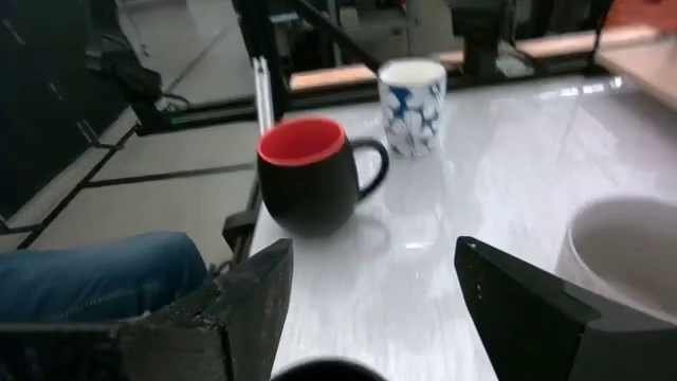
how wide would u say the red-lined black mug is
Tell me briefly. Just about 0.114 metres.
The red-lined black mug — depth? Answer in a sentence. I'd say 0.300 metres.
